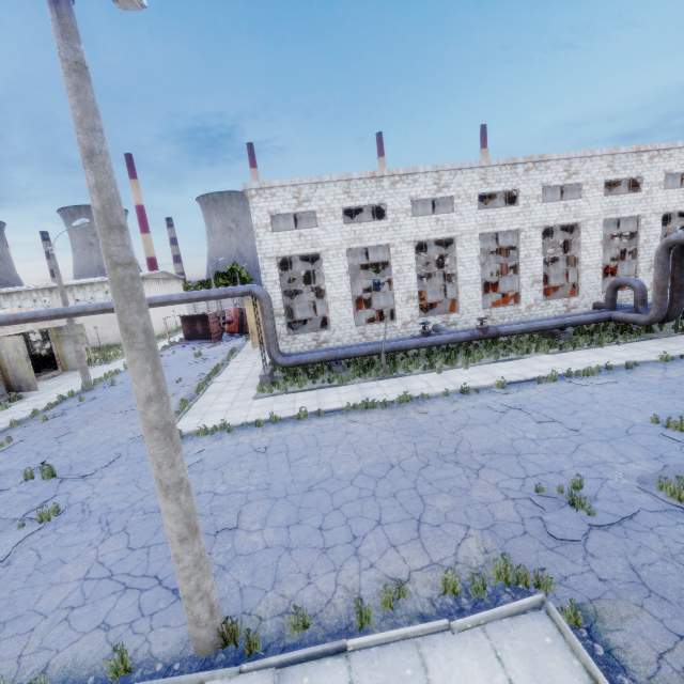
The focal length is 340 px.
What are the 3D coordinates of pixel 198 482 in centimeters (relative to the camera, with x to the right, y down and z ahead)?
(-411, 402, 979)

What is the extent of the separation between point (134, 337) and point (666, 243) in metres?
22.5

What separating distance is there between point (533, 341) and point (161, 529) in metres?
20.4

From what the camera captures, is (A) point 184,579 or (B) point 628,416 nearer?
(A) point 184,579

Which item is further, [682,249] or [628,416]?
[682,249]

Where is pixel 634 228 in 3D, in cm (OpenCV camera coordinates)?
(2147, -836, 2512)

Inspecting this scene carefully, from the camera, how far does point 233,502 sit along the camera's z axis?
341 inches

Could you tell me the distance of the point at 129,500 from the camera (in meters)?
9.30

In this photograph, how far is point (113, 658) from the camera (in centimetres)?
492

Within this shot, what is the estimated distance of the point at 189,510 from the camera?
4.78 m

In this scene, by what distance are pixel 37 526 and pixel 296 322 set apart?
33.0 metres

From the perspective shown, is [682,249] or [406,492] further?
[682,249]

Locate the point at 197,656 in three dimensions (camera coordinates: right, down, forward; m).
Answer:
(-2.16, 4.70, 5.11)

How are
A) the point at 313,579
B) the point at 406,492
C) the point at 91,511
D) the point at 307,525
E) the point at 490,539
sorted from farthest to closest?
the point at 91,511 > the point at 406,492 > the point at 307,525 > the point at 490,539 > the point at 313,579

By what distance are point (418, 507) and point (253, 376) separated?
1465 centimetres

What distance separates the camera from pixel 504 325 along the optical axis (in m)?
20.6

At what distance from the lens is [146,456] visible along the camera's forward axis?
463 inches

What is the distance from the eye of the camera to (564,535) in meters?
6.34

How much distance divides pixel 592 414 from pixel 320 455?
880 centimetres

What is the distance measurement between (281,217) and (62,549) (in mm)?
29855

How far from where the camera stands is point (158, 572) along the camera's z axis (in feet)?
22.2

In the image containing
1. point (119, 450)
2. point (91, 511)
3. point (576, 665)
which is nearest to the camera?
point (576, 665)

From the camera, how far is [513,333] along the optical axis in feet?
64.4
